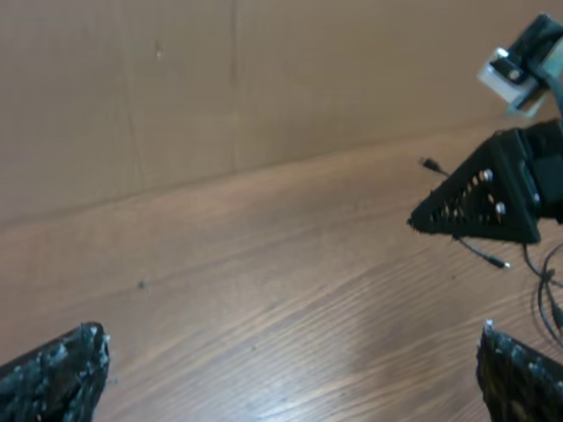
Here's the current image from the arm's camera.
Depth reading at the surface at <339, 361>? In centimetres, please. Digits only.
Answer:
46.3
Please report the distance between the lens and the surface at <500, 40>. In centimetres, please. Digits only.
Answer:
71.2
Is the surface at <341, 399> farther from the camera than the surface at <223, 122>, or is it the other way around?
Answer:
surface at <223, 122>
